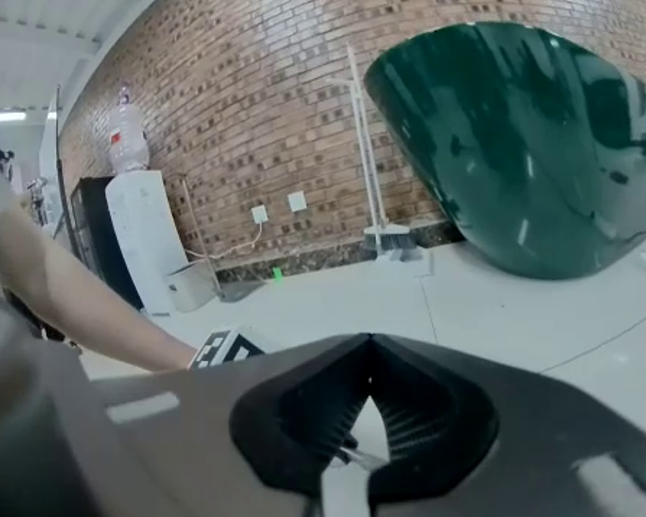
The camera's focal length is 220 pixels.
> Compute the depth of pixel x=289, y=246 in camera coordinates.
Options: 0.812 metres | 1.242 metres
1.242 metres
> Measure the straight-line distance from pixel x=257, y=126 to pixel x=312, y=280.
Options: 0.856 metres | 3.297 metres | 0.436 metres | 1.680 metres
0.856 metres
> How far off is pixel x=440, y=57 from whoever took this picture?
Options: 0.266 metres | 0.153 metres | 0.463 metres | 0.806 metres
0.266 metres
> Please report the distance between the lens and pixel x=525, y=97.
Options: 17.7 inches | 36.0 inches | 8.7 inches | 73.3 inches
8.7 inches
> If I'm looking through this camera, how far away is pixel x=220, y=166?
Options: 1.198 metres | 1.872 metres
1.198 metres
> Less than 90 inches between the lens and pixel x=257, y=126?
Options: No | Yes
Yes
